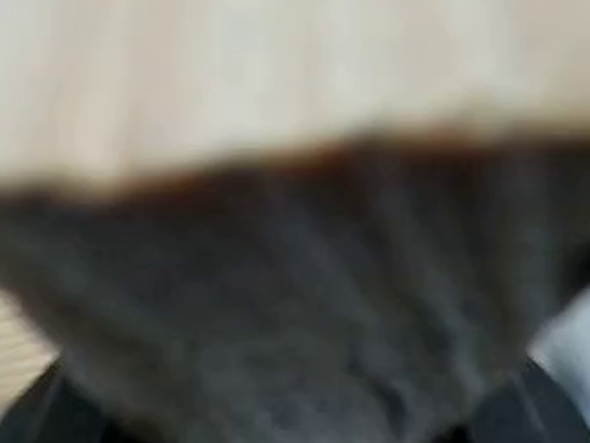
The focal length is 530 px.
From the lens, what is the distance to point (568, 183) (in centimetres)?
3.4

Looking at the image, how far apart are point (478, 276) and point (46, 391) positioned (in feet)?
0.17

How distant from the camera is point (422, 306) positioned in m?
0.04

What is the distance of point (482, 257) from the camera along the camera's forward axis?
0.127ft

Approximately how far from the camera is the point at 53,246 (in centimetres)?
3.4

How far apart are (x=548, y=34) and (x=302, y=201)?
0.058 feet

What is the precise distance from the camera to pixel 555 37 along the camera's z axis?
0.110ft

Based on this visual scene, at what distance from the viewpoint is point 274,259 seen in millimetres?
37

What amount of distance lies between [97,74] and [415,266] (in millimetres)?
25

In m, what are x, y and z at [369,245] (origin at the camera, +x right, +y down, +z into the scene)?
(0.005, 0.002, 0.037)

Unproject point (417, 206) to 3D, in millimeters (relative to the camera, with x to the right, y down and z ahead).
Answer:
(8, -1, 34)

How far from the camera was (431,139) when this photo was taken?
0.03 metres

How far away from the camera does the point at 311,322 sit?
4.3 cm

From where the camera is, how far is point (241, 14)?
34 mm

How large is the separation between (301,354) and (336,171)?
0.02 meters

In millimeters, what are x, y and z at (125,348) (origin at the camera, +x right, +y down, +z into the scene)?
(-15, 11, 44)

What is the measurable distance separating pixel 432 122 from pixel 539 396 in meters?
0.05
